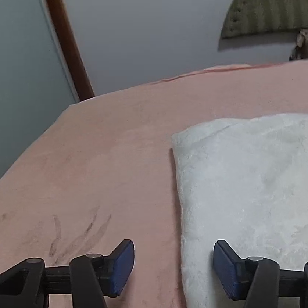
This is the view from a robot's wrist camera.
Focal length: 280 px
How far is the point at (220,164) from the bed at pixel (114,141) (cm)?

roughly 19.3cm

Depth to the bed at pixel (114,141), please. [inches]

About 14.7in.

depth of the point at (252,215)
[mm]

Maybe 168mm.

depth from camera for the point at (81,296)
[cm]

The depth is 7.3cm.

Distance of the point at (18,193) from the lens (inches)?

Looks like 12.3in.

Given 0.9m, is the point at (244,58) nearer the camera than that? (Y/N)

N

